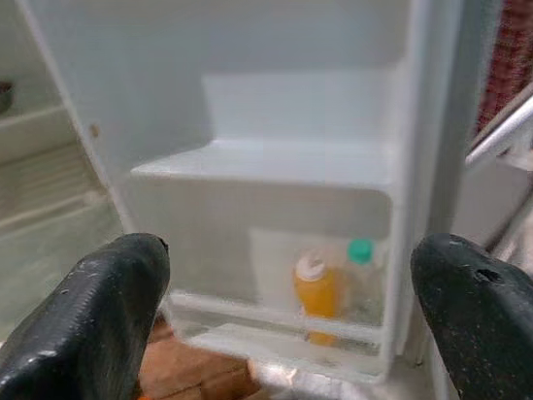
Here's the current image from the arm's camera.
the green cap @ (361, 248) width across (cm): 3
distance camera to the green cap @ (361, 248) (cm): 49
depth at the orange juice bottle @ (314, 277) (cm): 54
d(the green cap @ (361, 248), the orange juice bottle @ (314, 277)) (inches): 3
